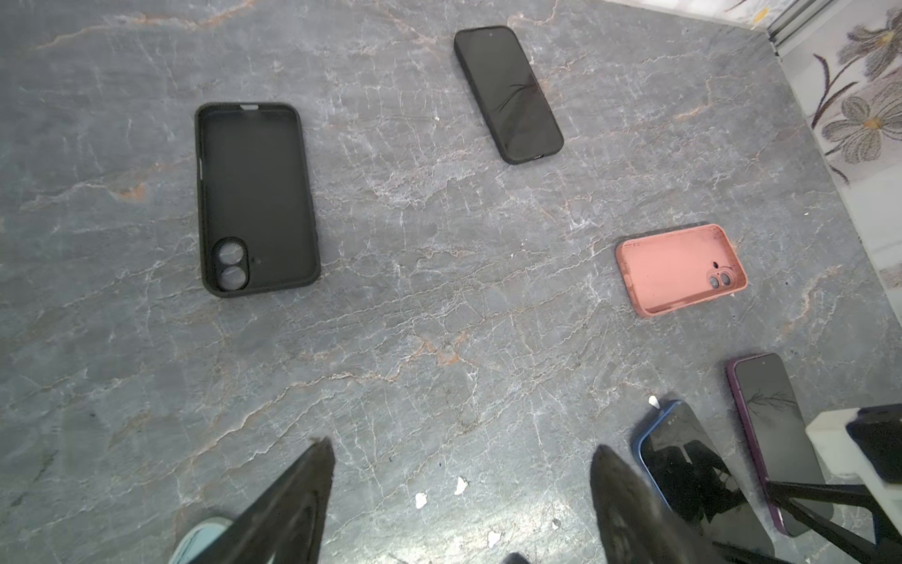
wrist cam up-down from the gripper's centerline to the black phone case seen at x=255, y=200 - 29 millimetres up
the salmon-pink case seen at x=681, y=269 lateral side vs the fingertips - right
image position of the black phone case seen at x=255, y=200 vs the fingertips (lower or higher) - higher
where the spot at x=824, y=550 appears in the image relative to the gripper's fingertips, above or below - below
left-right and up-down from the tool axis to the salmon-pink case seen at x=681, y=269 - 238 millimetres right, 55 millimetres down
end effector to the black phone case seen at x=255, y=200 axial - 183 millimetres
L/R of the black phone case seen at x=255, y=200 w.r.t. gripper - left
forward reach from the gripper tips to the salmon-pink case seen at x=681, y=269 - 241 millimetres
